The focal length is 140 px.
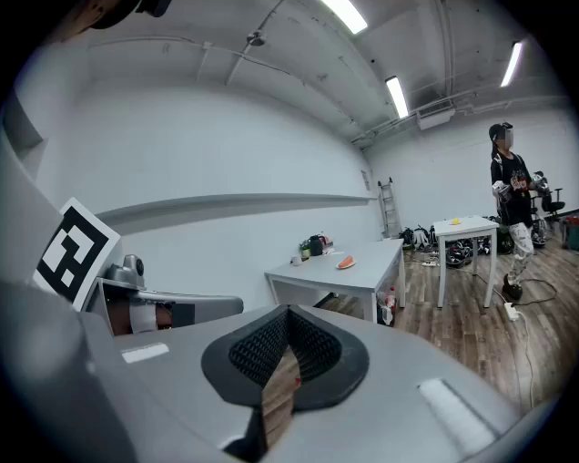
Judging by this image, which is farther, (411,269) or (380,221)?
(380,221)

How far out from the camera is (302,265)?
120.6 cm

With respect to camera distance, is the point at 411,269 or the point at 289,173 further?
the point at 411,269

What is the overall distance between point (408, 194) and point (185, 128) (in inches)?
171.81

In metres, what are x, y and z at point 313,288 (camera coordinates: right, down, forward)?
(0.149, 0.351, 0.804)

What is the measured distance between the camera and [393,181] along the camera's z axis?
3023mm

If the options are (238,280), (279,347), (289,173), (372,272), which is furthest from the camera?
(289,173)

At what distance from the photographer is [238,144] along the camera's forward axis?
47.93 inches

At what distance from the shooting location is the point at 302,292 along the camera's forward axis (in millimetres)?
1524

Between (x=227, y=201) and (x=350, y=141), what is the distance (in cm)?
343.5

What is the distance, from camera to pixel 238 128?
1.24 meters

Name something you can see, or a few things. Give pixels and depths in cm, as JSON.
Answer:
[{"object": "plate", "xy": [345, 263], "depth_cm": 87.0}]

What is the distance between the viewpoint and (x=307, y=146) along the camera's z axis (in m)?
1.85

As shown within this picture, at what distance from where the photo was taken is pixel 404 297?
3.519ft

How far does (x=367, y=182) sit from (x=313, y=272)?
10.462 feet

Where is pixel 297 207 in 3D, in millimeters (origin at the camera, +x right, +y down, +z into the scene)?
(96, -299, 1690)

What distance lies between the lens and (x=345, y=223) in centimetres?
229.9

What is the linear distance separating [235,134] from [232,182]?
0.58m
